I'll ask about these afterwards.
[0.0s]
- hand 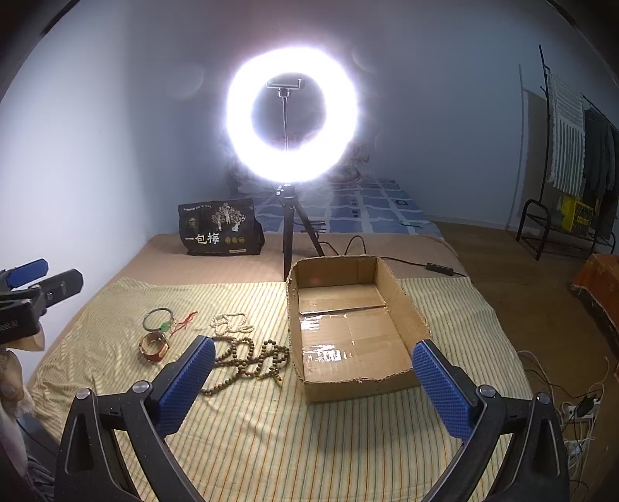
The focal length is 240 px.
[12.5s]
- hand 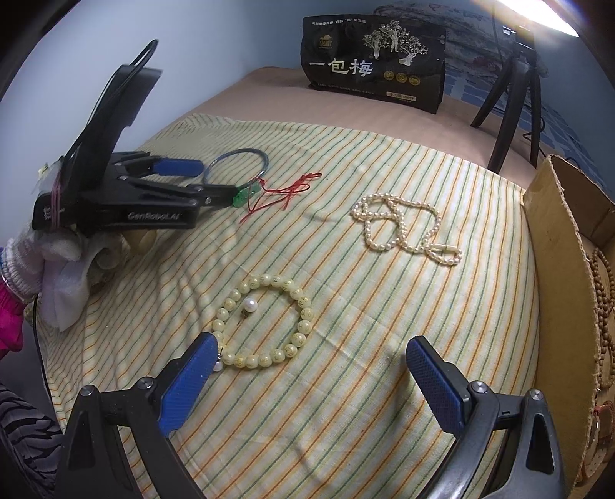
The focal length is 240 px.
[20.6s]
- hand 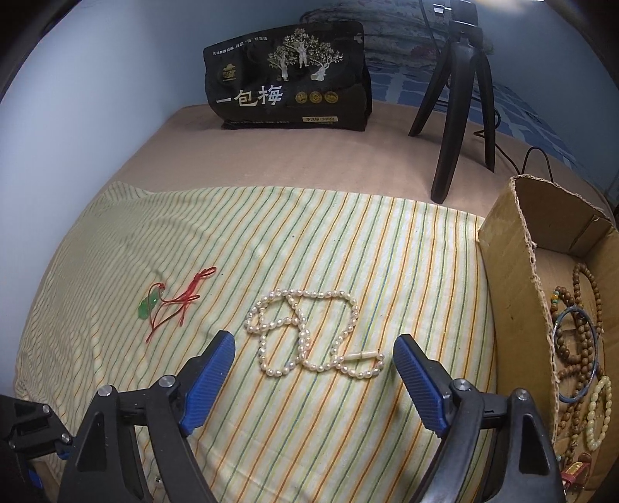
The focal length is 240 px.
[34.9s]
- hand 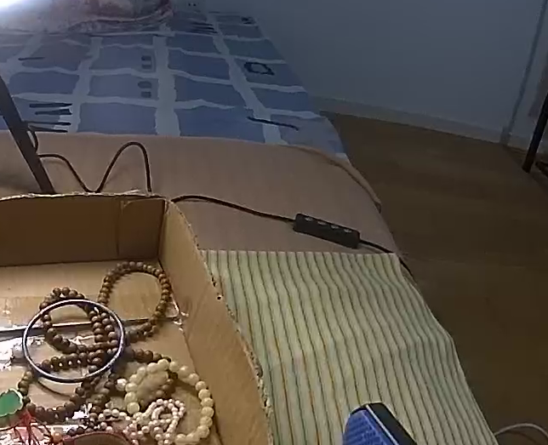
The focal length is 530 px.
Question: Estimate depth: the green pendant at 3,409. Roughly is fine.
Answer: Approximately 11 inches.

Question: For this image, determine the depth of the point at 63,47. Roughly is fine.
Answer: It's roughly 39 inches from the lens.

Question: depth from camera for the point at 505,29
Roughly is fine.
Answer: It's 72 inches away.

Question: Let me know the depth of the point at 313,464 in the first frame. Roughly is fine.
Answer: 8 inches from the camera.

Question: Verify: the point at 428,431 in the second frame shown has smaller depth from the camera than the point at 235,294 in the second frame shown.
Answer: yes

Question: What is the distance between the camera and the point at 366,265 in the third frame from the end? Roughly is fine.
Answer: Approximately 6 inches.

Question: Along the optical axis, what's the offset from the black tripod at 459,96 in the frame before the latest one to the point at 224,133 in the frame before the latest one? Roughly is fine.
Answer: It's 7 inches deeper.

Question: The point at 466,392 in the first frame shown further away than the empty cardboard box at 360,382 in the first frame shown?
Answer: no

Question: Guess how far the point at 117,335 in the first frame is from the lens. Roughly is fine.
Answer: Approximately 14 inches.

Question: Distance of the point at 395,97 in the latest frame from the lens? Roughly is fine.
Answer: It's 75 inches away.

